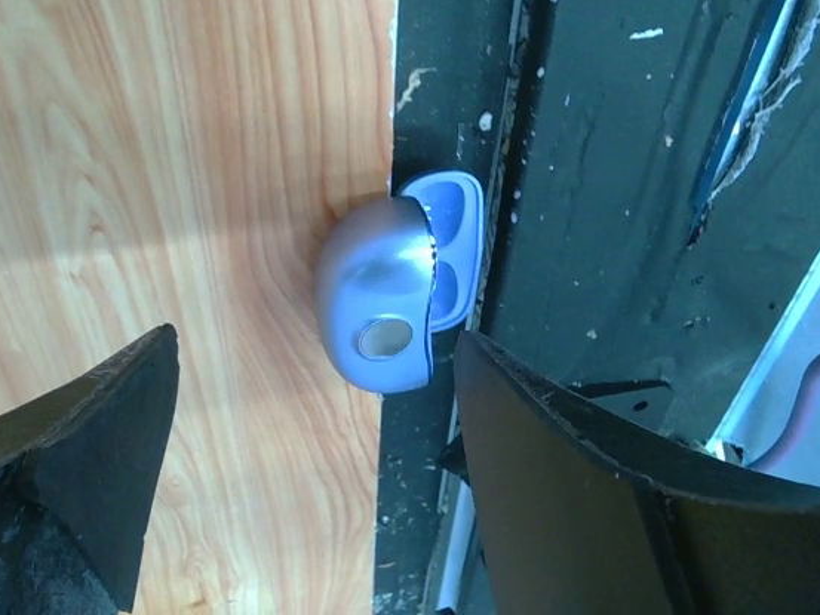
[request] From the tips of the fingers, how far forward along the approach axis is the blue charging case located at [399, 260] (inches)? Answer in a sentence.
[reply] The along-axis distance from the fingertips to the blue charging case located at [399, 260] works out to 1.0 inches.
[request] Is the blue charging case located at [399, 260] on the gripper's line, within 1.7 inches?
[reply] yes
